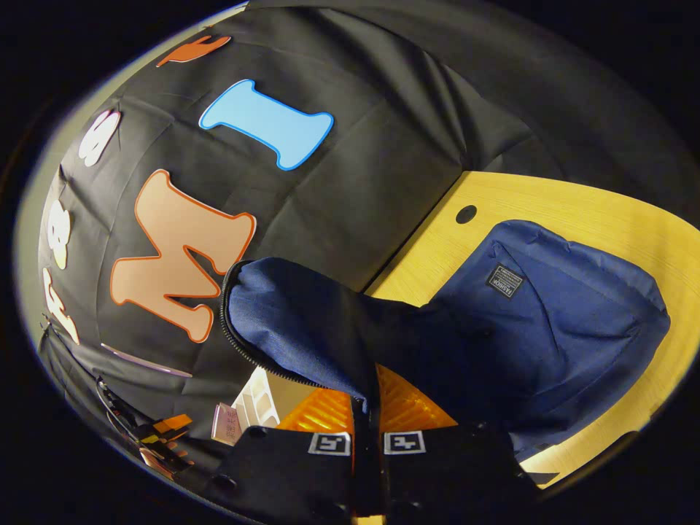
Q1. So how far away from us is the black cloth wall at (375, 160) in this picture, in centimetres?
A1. approx. 34.8 centimetres

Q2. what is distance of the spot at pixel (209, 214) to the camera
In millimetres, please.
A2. approx. 305 millimetres

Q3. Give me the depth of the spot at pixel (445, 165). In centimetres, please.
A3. approx. 38.7 centimetres

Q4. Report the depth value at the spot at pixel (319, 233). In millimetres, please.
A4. approx. 388 millimetres

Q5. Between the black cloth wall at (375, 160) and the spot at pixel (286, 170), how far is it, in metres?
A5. approx. 0.153 metres

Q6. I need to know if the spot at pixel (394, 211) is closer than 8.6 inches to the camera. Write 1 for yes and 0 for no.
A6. 0

